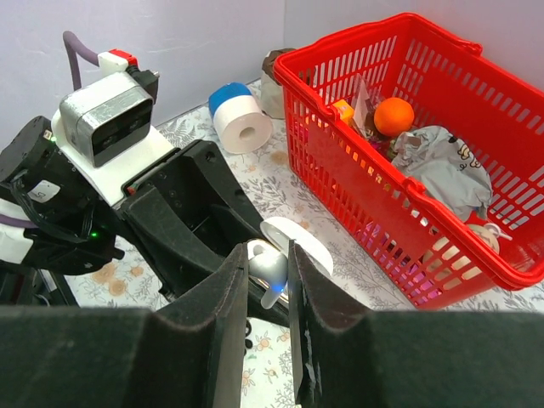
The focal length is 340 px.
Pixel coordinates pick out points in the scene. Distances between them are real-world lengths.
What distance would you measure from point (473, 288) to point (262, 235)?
307 mm

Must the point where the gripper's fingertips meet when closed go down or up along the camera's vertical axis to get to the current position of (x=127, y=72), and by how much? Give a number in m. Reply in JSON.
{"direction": "up", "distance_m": 0.093}

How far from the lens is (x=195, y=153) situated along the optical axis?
21.4 cm

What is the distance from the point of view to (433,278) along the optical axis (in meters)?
0.449

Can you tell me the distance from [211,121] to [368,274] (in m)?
0.489

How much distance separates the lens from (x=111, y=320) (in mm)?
33

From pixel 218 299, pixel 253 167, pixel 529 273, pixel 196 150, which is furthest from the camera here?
pixel 253 167

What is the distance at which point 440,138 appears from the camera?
510mm

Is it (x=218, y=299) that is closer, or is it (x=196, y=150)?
(x=218, y=299)

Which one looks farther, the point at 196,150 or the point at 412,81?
the point at 412,81

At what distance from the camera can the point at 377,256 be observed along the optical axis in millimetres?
562

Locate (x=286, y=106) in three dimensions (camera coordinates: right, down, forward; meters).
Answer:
(0.025, -0.171, 0.564)

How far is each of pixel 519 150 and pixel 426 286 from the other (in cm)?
28.6

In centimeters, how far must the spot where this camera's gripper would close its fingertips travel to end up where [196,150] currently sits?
10.0

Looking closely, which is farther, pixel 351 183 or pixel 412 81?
pixel 412 81

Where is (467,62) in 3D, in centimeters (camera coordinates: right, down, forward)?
(33.1, -24.7, 56.2)

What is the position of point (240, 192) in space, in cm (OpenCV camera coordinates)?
(-2.2, -1.0, 23.0)

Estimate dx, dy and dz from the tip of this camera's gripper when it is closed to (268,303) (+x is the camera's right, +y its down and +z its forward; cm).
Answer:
(-0.1, 3.7, 4.7)

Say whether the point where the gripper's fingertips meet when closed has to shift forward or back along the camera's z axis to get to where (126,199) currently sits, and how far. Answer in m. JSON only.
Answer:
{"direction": "forward", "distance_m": 0.055}

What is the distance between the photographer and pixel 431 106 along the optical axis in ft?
2.132

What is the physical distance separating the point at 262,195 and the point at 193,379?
61.0 centimetres

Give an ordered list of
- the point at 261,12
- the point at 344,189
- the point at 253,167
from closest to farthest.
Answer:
1. the point at 344,189
2. the point at 253,167
3. the point at 261,12

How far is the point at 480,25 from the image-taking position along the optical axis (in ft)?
1.779

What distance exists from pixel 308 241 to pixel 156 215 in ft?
0.294

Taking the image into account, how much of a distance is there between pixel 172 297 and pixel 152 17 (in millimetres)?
624

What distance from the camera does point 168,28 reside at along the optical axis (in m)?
0.682

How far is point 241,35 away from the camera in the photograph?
2.661 ft
